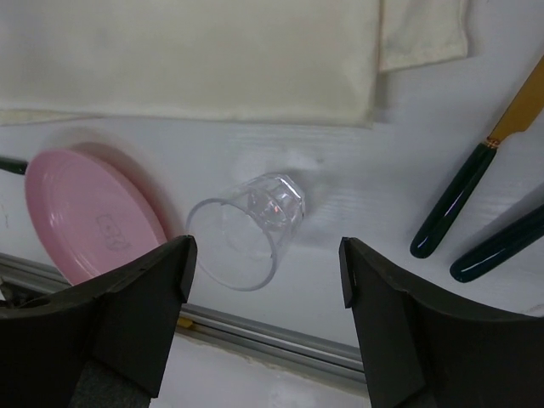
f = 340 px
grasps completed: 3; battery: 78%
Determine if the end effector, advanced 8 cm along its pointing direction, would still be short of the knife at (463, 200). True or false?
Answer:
false
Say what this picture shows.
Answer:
The picture shows a gripper above a white surface holding a clear cup, a pink dish, a cream cloth and dark green-handled utensils.
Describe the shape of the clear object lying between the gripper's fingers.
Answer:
It is a hollow, roughly cylindrical cup shape with a round open rim.
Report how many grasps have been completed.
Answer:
3 grasps have been completed.
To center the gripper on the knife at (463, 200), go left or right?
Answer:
right
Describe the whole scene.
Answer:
A clear cup lies on its side on a white surface, with a pink dish to its left and a folded cream cloth above it. On the right are two dark green handles, one of them attached to a gold-coloured blade. The dark fingers of a gripper reach in from the bottom of the view.
